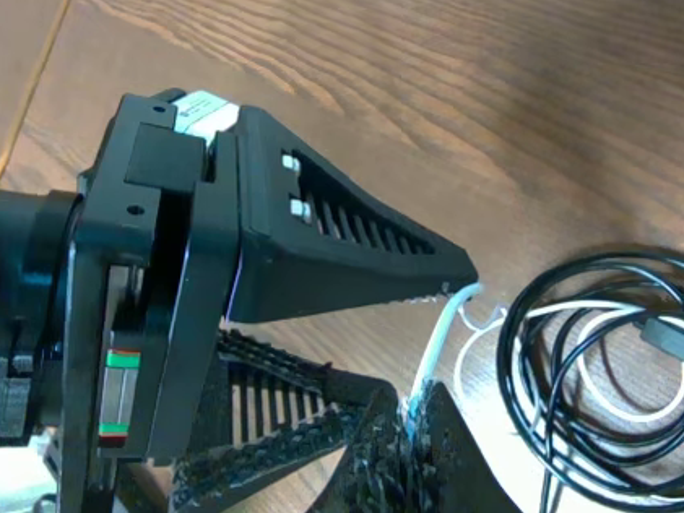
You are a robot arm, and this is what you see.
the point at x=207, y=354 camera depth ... 11.0 cm
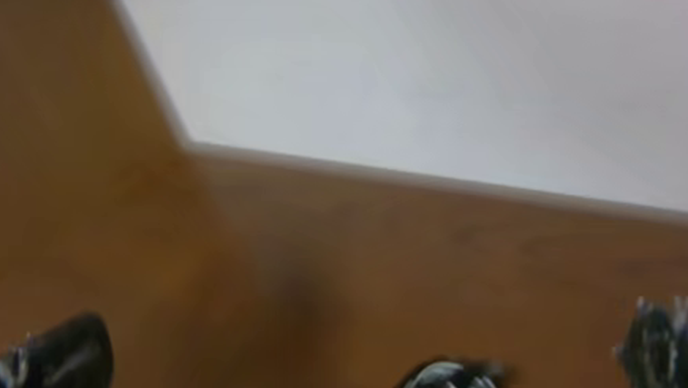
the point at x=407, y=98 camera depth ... 70.8 cm
